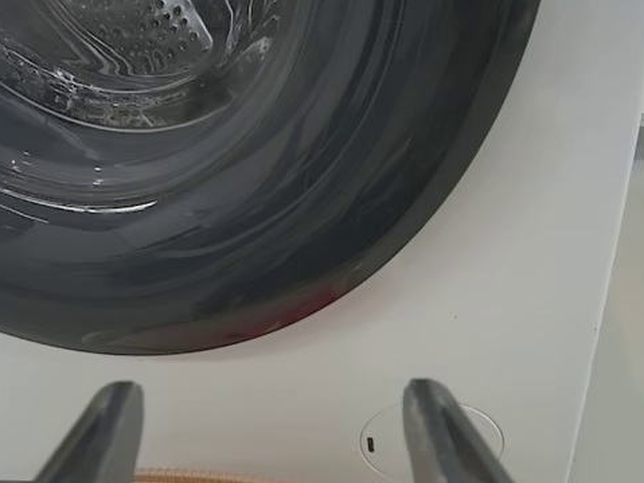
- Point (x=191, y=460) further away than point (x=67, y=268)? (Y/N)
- Y.
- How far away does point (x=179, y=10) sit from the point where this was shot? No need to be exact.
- 386 mm.
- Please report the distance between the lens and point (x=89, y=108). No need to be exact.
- 417 mm.
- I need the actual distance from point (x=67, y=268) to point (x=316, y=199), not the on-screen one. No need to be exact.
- 163 mm.
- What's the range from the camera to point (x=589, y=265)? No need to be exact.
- 403 mm.
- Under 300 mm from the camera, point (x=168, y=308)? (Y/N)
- N.
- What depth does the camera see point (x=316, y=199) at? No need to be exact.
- 363 mm.
